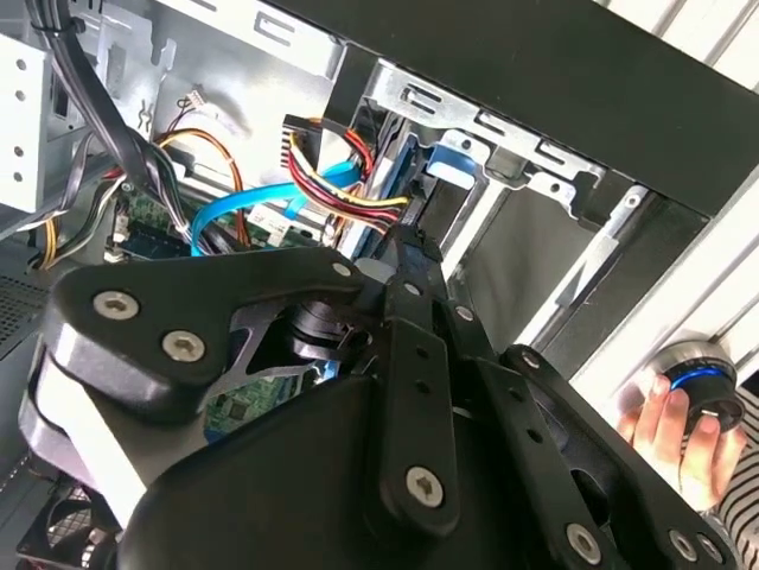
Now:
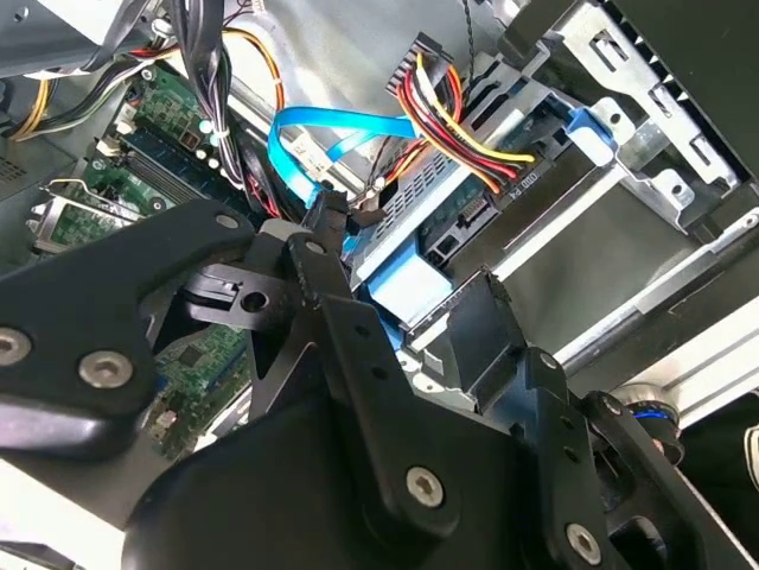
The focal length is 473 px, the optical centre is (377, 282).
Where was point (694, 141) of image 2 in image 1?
[539, 148]
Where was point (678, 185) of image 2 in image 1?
[555, 184]
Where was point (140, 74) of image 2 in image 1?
[120, 188]
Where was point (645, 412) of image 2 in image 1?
[695, 371]
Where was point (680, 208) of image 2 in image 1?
[567, 202]
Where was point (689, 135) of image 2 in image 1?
[531, 145]
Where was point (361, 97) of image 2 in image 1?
hidden
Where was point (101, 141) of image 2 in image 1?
[106, 252]
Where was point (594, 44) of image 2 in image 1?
[406, 96]
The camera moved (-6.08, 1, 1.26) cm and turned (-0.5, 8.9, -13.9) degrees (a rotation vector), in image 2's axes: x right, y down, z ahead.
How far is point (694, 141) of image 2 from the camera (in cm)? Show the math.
Same point in image 1: (539, 148)
Lens distortion: small
Without the rotation = (539, 148) rotated by (0.5, -8.9, 13.9) degrees = (488, 182)
Parallax in x = 488 - 694 = -206 px
Pixels from centre = 488 - 377 = 111 px
Depth = (focal length · move right - pixels from centre · move ahead) / parallax = (473 · (-6.08) - 111 · 1.26) / (-206) = (-2875.84 - 139.86) / (-206) = -3015.7 / (-206) = 14.6 cm
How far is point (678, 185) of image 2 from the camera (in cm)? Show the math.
Same point in image 1: (555, 184)
Lens distortion: small
Without the rotation = (555, 184) rotated by (0.5, -8.9, 13.9) degrees = (494, 219)
Parallax in x = 494 - 678 = -184 px
Pixels from centre = 494 - 377 = 117 px
Depth = (focal length · move right - pixels from centre · move ahead) / parallax = (473 · (-6.08) - 117 · 1.26) / (-184) = (-2875.84 - 147.42) / (-184) = -3023.26 / (-184) = 16.4 cm
